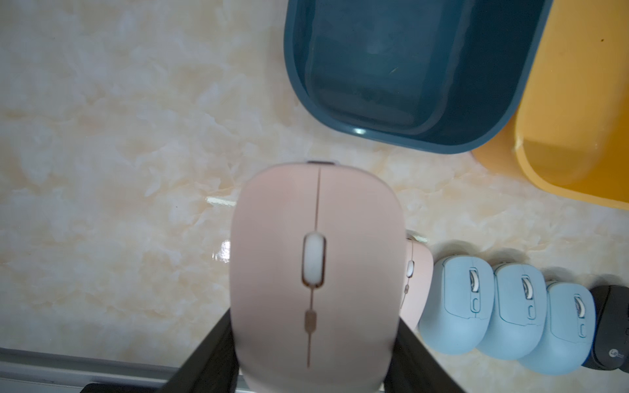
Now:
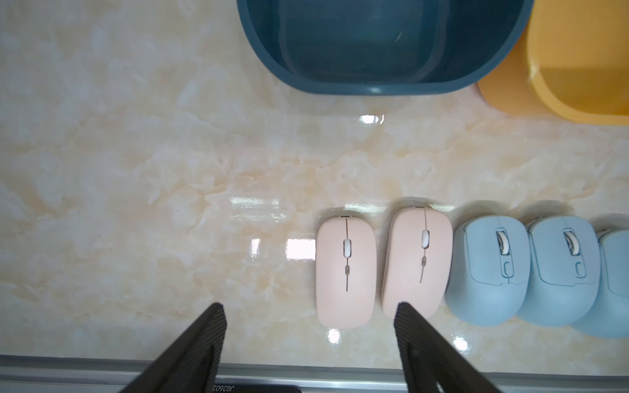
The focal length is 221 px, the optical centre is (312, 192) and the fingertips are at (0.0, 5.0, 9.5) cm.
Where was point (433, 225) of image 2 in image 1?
[418, 257]
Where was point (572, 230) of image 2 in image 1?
[528, 277]
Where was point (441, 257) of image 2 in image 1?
[421, 287]
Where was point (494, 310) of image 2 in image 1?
[460, 340]
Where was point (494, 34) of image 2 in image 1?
[489, 113]
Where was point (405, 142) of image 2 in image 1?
[403, 179]
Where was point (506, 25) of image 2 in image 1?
[500, 109]
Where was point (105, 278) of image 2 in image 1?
[80, 266]
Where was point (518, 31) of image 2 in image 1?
[509, 115]
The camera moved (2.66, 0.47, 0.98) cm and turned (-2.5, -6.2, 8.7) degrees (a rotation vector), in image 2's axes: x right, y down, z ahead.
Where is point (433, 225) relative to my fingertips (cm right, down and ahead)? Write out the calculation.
Match in image 1: (418, 257)
Lens distortion: small
Without the rotation = (418, 257) rotated by (2.5, 6.2, -8.7) degrees = (456, 231)
Parallax in x = 456 - 433 = 23 px
Pixels from centre = 456 - 312 = 144 px
Depth = (focal length · move right - pixels from centre · move ahead) / parallax = (221 · 2.66 - 144 · 0.98) / 23 = (587.86 - 141.12) / 23 = 446.74 / 23 = 19.4 cm
Right of the camera = (x - centre x) · depth / focal length = (433 - 312) · 19.4 / 221 = 10.6 cm
Down from the camera = (y - centre y) · depth / focal length = (225 - 192) · 19.4 / 221 = 2.9 cm
From the fingertips = (right, down, depth) - fingertips = (10.6, 2.9, 19.4) - (0.0, 5.0, 9.5) = (10.6, -2.1, 9.9) cm
Would closing now pinch that exact spot? no
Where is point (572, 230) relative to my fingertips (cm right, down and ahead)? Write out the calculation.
Match in image 1: (528, 277)
Lens distortion: small
Without the rotation = (528, 277) rotated by (2.5, 6.2, -8.7) degrees = (588, 237)
Parallax in x = 588 - 572 = 16 px
Pixels from centre = 588 - 312 = 276 px
Depth = (focal length · move right - pixels from centre · move ahead) / parallax = (221 · 2.66 - 276 · 0.98) / 16 = (587.86 - 270.48) / 16 = 317.38 / 16 = 19.8 cm
Right of the camera ≈ 23.5 cm
Down from the camera ≈ 3.2 cm
From the fingertips = (right, down, depth) - fingertips = (23.5, 3.2, 19.8) - (0.0, 5.0, 9.5) = (23.5, -1.8, 10.3) cm
Would closing now pinch that exact spot? no
